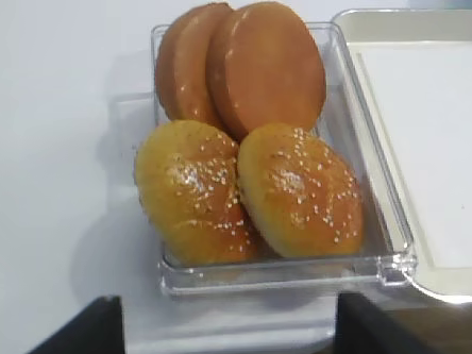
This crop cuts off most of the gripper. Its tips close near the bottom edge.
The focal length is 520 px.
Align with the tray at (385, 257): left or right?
right

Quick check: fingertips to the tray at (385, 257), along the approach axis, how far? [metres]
0.145 metres

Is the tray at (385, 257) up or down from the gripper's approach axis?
down

